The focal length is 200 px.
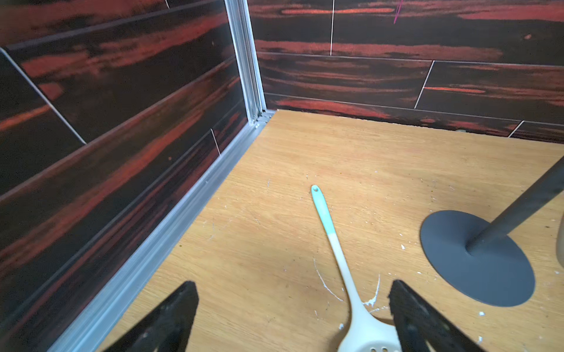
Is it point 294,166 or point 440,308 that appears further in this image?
point 294,166

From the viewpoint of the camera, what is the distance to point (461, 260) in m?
0.288

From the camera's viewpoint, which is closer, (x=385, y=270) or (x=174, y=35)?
(x=385, y=270)

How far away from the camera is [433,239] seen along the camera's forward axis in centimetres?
31.1

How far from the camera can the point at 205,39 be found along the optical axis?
44.1 centimetres

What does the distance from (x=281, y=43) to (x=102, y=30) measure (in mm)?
363

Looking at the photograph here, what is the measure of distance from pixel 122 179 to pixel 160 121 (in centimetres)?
12.1

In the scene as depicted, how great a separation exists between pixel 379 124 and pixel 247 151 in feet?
1.171

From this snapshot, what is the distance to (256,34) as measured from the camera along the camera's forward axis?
1.700 ft

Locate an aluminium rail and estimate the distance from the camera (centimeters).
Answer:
(171, 225), 37.6 centimeters

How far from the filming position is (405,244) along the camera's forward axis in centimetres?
31.1

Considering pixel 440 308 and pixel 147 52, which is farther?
pixel 147 52

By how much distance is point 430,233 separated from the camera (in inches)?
12.51

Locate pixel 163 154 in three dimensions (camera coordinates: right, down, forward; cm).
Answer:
(-25.6, -4.5, 40.3)

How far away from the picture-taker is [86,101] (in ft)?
0.900

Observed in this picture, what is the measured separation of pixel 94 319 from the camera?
0.277 m

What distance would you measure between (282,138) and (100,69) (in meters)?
0.350

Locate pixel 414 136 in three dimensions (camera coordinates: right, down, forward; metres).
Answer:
(0.311, -0.097, 0.489)
